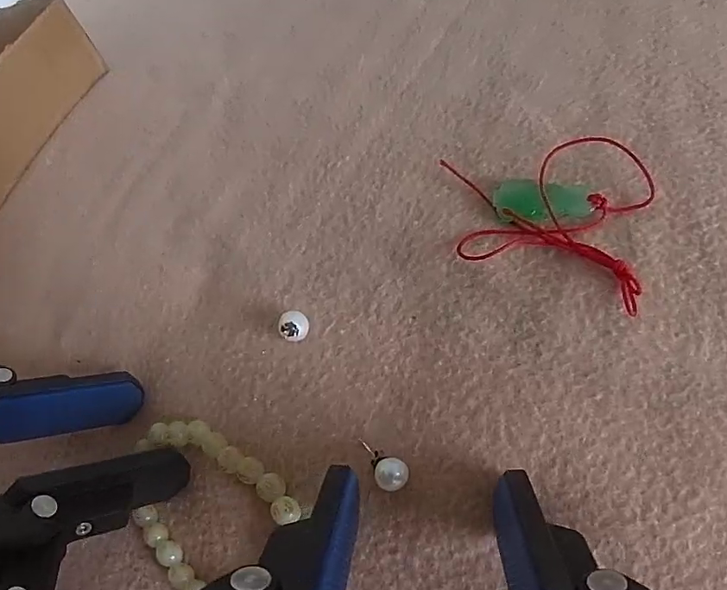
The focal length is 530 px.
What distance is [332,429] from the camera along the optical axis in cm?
14.0

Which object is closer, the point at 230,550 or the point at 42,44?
the point at 230,550

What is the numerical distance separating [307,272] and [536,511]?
10.2 cm

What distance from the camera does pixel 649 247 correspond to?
141mm

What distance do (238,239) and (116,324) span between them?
0.180ft

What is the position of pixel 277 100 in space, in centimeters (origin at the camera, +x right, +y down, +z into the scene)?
(-3.8, -8.4, 21.6)

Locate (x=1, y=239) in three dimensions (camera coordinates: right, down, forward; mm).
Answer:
(-194, -34, 235)

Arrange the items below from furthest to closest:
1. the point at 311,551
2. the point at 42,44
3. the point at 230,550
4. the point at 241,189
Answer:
the point at 42,44, the point at 241,189, the point at 230,550, the point at 311,551

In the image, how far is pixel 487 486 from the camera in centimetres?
12.1

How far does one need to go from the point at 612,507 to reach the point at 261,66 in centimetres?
22.9

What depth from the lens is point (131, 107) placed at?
25.1 centimetres

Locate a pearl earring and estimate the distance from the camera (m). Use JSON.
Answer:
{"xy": [390, 472], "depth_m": 0.126}

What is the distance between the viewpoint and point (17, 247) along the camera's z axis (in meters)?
0.225

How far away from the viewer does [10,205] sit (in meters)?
0.246

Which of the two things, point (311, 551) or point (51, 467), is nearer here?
point (311, 551)

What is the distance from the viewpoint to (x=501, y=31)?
8.14 inches

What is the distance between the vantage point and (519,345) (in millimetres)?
137

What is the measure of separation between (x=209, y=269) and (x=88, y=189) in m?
0.100
